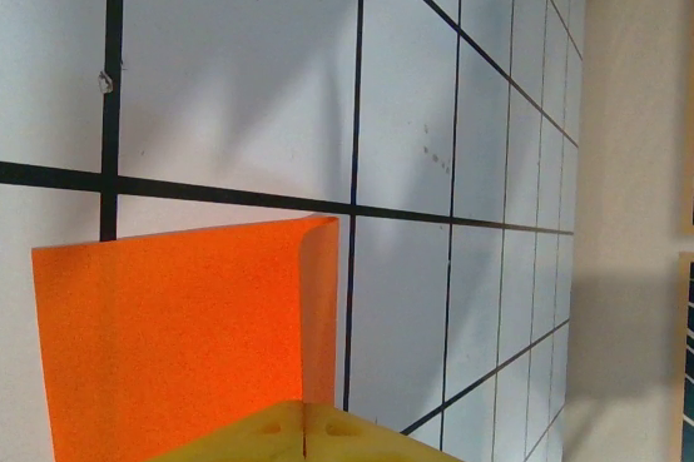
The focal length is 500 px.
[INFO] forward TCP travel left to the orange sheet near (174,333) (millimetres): 27
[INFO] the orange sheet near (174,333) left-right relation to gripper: left
